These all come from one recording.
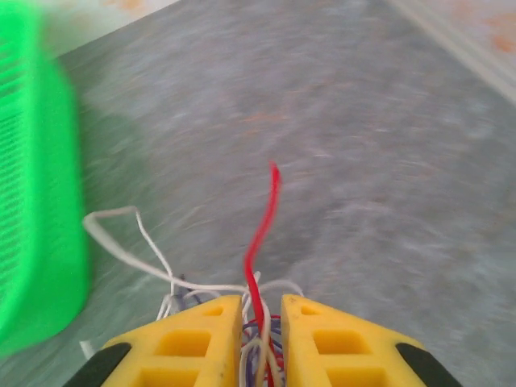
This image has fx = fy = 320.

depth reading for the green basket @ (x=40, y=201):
7.9 in
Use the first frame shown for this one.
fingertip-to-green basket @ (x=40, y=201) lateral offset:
left by 5.6 in
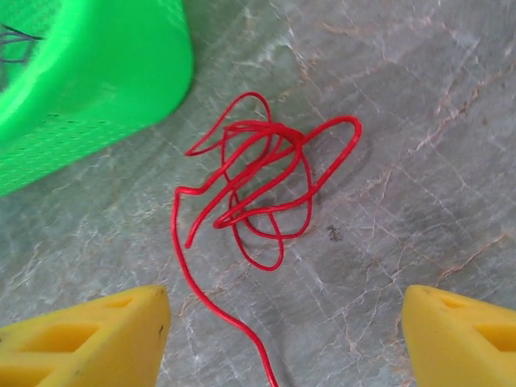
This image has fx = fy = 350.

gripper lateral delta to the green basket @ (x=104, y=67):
left by 2.7 in
